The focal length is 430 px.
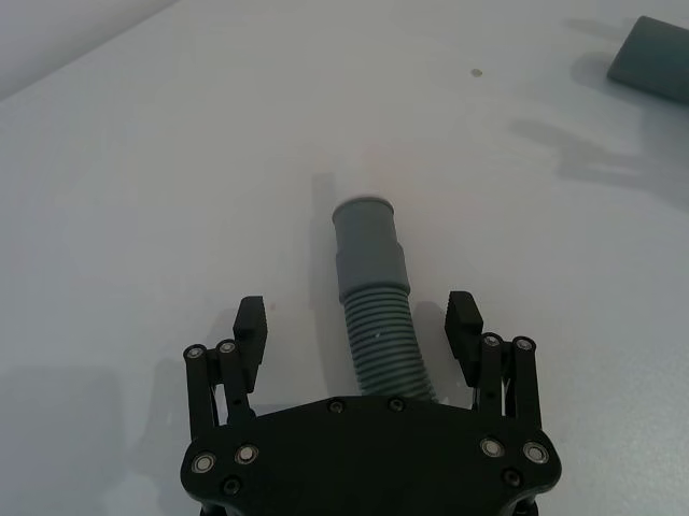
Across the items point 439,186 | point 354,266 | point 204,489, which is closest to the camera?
point 204,489

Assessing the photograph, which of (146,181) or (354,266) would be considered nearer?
(354,266)

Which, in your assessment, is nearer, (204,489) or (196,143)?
(204,489)

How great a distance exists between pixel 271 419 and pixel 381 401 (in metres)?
0.027

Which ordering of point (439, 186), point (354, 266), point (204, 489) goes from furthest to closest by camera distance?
1. point (439, 186)
2. point (354, 266)
3. point (204, 489)

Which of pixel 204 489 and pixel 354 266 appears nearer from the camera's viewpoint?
pixel 204 489

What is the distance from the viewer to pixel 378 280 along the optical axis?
0.470 feet

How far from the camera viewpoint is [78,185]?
0.712 feet

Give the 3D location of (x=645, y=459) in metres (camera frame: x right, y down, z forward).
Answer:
(0.103, 0.068, 0.143)

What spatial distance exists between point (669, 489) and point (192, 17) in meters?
0.355

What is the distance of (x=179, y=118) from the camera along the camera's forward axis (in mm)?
237

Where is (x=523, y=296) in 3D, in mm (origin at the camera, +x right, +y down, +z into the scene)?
(74, 15, 174)

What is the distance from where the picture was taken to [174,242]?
0.196 metres

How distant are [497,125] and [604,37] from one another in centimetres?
10.0

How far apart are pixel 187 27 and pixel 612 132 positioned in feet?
0.879

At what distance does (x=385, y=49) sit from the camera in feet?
0.832

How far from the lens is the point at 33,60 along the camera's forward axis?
264 mm

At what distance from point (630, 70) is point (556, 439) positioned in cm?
18.9

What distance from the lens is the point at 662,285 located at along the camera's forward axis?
0.568 feet

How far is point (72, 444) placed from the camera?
0.153 meters

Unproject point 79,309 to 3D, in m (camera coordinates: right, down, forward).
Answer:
(-0.113, 0.021, 0.180)

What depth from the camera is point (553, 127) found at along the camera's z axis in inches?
8.54

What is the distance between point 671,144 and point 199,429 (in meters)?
0.245
